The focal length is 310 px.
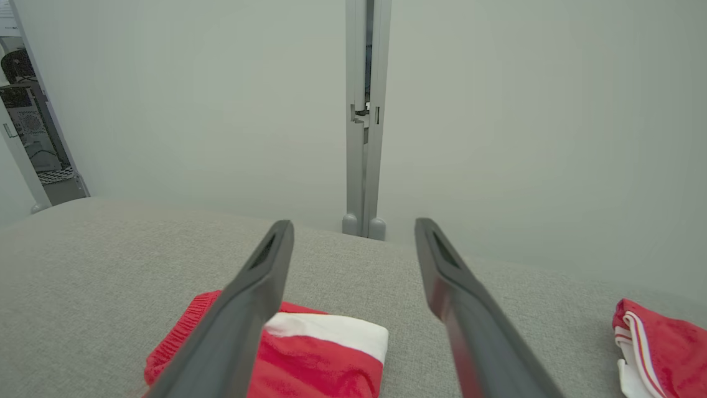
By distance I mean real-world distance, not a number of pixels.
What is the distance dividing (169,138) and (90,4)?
36.4 centimetres

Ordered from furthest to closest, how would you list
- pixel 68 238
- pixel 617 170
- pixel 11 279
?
1. pixel 617 170
2. pixel 68 238
3. pixel 11 279

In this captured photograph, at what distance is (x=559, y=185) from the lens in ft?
1.97

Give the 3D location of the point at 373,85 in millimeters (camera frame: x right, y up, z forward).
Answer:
(39, 226, 619)

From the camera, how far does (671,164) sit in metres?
0.53

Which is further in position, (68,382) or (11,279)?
(11,279)

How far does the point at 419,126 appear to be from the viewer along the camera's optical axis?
0.62 m

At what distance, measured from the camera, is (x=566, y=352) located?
0.28m

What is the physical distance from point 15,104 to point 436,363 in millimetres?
2124

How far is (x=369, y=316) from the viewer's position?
1.018 feet

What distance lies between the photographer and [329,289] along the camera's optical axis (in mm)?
345

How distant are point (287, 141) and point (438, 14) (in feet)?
1.32

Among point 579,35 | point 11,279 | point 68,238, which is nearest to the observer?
point 11,279

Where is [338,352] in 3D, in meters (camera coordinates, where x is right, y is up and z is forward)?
(-0.011, -0.118, 0.233)

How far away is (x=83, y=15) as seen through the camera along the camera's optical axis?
2.389 ft

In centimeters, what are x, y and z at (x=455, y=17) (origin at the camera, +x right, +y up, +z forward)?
(17.3, 30.7, 52.7)

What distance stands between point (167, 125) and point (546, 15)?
34.38 inches

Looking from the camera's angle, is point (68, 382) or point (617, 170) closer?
point (68, 382)

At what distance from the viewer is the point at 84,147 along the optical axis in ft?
3.10

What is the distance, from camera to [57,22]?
2.489 ft

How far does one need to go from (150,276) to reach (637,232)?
82.8 cm

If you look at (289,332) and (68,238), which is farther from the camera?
(68,238)

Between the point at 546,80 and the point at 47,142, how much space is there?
2.21 meters
